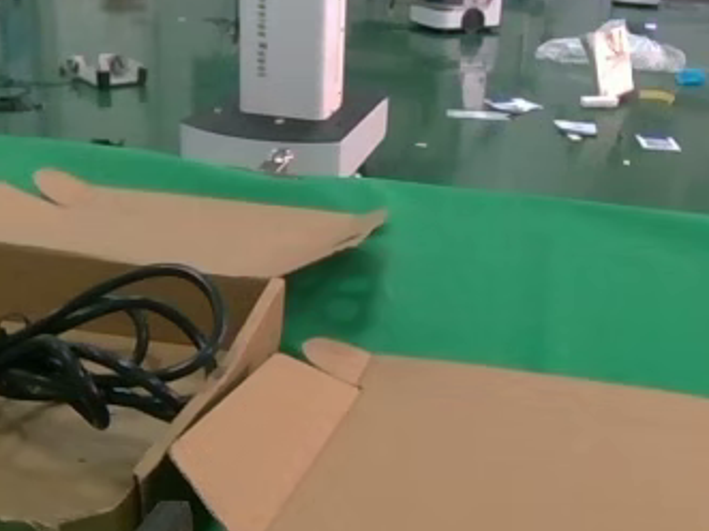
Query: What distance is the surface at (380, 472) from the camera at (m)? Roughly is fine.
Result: 0.38 m.
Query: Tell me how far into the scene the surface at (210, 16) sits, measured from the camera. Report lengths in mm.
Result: 5694 mm.
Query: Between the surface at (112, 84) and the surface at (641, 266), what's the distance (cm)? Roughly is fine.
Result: 384 cm.
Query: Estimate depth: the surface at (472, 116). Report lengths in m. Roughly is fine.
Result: 3.78 m.
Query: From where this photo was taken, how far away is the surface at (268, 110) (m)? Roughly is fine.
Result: 2.69 m.
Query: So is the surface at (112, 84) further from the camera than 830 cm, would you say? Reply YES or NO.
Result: NO.
